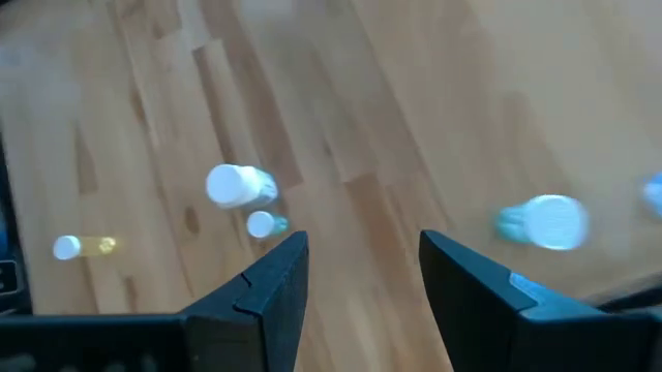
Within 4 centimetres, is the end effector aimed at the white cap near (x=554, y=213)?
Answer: No
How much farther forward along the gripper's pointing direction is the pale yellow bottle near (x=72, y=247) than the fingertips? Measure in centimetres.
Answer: About 23.0 centimetres.
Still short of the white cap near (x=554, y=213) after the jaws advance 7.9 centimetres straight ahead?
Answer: No
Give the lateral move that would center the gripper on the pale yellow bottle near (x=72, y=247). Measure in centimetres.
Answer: From here, 30.8 centimetres left.
